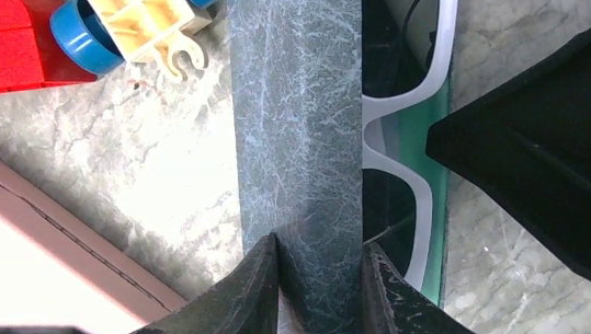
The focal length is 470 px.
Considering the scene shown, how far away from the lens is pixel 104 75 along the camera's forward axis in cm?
21.2

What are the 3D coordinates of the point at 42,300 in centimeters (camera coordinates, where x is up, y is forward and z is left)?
(-5.5, 20.3, 10.3)

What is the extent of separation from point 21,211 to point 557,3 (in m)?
0.230

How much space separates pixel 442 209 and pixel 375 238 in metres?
0.032

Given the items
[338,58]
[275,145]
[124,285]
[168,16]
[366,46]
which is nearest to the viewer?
[338,58]

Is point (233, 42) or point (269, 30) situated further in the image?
point (233, 42)

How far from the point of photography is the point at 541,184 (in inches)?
5.25

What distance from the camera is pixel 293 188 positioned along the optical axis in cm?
12.5

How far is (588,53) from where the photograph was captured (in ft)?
0.356

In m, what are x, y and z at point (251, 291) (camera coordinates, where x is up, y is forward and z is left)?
(-0.026, 0.098, 0.009)

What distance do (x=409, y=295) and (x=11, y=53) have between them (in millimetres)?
166

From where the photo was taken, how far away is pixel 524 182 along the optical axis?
0.139 meters

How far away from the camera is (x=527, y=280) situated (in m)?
0.193

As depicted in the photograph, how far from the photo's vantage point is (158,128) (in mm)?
212

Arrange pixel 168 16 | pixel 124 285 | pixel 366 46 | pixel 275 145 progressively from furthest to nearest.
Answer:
pixel 124 285 → pixel 168 16 → pixel 366 46 → pixel 275 145

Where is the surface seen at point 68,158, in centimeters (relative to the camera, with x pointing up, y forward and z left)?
(0.4, 22.3, 10.1)

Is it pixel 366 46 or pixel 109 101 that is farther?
pixel 109 101

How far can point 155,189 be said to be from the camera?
8.60 inches

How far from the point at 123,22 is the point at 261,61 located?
7.0 cm

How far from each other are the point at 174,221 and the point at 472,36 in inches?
5.87

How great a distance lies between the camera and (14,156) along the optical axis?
22.8cm

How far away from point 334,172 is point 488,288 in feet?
0.391

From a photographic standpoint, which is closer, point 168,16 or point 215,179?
point 168,16
